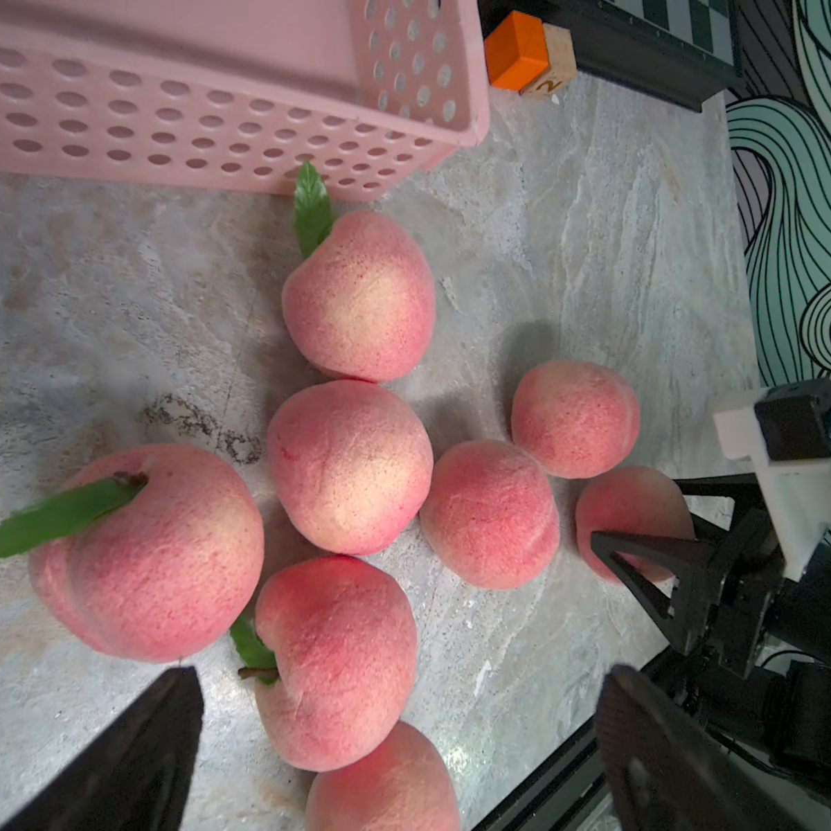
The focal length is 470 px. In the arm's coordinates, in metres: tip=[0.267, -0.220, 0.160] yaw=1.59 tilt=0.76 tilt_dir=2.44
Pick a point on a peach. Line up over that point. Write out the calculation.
Peach: pixel (147, 584)
Where the gripper would land: (260, 581)
Gap right in the image ≈ -0.040 m
Gap up in the image ≈ 0.007 m
Image right, in the arm's axes = (cos(yaw), sin(yaw)) = (cos(1.59), sin(1.59)) = (-0.019, 1.000)
Image up, in the arm's axes = (-sin(yaw), cos(yaw)) = (-1.000, -0.019)
Move = gap right × image right + gap up × image up = -0.040 × (-0.019, 1.000) + 0.007 × (-1.000, -0.019) = (-0.006, -0.040) m
Target = tip + move = (0.267, -0.220) + (-0.006, -0.040) = (0.261, -0.260) m
Length of the move = √((-0.006)² + (-0.040)²) = 0.040 m
Already lined up (within 0.02 m)? 0.040 ≥ 0.02, so no
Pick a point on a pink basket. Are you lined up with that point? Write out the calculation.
Pink basket: pixel (207, 93)
Where the gripper would land: (260, 581)
Gap right in the image ≈ -0.027 m
Gap up in the image ≈ 0.159 m
Image right, in the arm's axes = (cos(yaw), sin(yaw)) = (cos(1.59), sin(1.59)) = (-0.019, 1.000)
Image up, in the arm's axes = (-sin(yaw), cos(yaw)) = (-1.000, -0.019)
Move = gap right × image right + gap up × image up = -0.027 × (-0.019, 1.000) + 0.159 × (-1.000, -0.019) = (-0.158, -0.030) m
Target = tip + move = (0.267, -0.220) + (-0.158, -0.030) = (0.109, -0.250) m
Length of the move = √((-0.158)² + (-0.030)²) = 0.161 m
Lined up (within 0.02 m)? 0.161 ≥ 0.02, so no
